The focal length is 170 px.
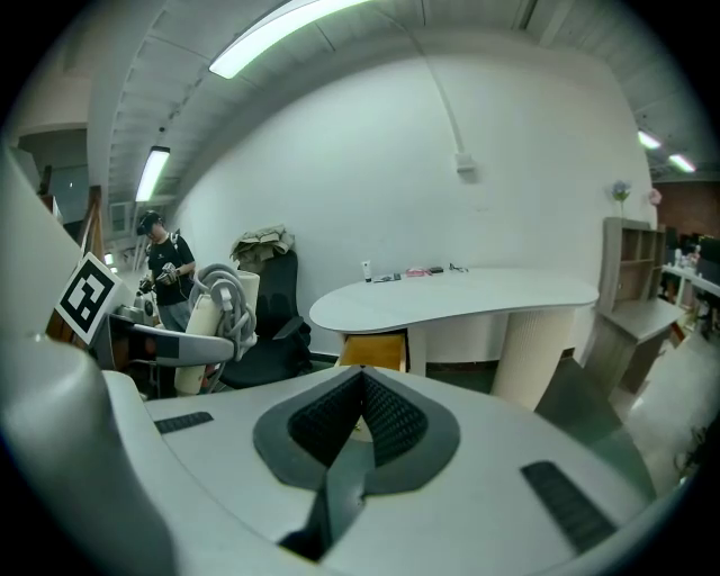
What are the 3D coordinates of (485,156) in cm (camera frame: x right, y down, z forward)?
(63.6, -65.4, 63.4)

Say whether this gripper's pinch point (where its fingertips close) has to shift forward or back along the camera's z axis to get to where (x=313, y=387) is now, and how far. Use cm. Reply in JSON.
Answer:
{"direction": "back", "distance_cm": 3.2}

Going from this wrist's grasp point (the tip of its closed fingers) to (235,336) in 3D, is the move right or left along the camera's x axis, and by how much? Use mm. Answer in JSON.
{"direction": "left", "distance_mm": 132}

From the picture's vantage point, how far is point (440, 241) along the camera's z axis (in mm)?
837

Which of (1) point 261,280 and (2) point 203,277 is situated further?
(1) point 261,280

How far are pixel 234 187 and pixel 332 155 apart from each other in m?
0.986

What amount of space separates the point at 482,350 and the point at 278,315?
4.409 feet

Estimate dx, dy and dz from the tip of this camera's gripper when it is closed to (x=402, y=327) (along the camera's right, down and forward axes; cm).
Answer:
(11.5, 6.4, 33.2)

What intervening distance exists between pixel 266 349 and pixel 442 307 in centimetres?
100.6

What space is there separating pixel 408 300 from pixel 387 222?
1.688ft

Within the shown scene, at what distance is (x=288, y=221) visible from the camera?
108.8cm

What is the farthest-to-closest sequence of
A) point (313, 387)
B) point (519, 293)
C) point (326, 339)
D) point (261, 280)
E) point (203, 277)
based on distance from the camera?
point (326, 339) > point (261, 280) > point (519, 293) > point (203, 277) > point (313, 387)

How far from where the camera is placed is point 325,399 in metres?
0.068

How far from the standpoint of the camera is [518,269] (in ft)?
2.228

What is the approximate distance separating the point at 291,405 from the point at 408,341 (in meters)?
0.553

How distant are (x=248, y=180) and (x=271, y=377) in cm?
144.0

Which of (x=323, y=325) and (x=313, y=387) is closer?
(x=313, y=387)

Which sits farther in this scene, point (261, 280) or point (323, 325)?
point (261, 280)

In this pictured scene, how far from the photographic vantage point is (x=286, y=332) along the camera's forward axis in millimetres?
733

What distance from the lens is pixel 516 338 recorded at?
525 mm

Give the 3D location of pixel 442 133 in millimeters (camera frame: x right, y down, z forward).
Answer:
(426, -794, 667)

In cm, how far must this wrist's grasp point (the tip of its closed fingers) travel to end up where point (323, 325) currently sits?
41.5

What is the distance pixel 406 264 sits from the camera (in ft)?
3.055

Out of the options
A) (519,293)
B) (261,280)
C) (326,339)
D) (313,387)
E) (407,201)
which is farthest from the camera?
(326,339)

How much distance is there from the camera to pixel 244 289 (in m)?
0.181

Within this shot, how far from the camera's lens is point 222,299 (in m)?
0.147

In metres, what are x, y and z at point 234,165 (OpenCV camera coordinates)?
(-1.125, -1.048, 1.113)
